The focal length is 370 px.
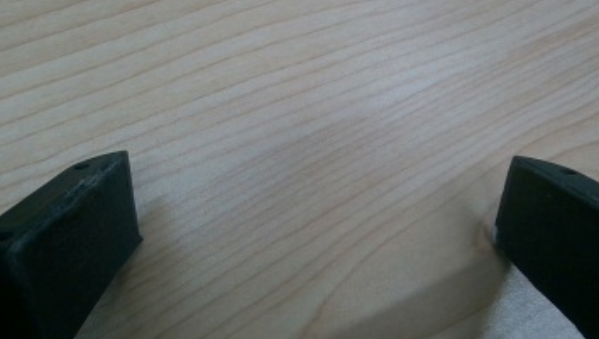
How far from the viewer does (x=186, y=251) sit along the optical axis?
95mm

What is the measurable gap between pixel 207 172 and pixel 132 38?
0.185 feet

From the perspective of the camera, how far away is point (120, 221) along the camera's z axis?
77 millimetres

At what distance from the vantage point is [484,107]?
0.116 metres

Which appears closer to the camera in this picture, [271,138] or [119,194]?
[119,194]

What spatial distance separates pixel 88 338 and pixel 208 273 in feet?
0.103

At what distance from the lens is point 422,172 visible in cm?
10.7

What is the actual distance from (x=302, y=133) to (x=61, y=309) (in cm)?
7.2

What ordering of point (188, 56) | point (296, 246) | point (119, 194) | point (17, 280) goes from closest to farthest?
point (17, 280), point (119, 194), point (296, 246), point (188, 56)

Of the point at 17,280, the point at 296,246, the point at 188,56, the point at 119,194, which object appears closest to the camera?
the point at 17,280

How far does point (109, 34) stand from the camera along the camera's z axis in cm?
11.9

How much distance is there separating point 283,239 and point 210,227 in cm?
2.0

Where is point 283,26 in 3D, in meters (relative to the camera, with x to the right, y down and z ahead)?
(-0.006, -0.049, 0.124)

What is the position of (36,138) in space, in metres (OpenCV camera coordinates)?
(-0.078, -0.009, 0.104)

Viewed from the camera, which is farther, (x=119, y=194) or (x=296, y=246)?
(x=296, y=246)

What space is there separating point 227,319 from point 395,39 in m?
0.101

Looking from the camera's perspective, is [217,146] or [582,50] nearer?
[217,146]

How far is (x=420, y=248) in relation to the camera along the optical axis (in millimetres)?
99

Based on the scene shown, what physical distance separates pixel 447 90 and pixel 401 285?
0.062m

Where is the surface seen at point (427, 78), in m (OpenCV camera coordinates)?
(0.041, -0.029, 0.119)

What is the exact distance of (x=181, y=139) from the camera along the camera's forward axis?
10.6cm

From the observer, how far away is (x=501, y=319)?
3.68 inches

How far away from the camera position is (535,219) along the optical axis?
0.078m
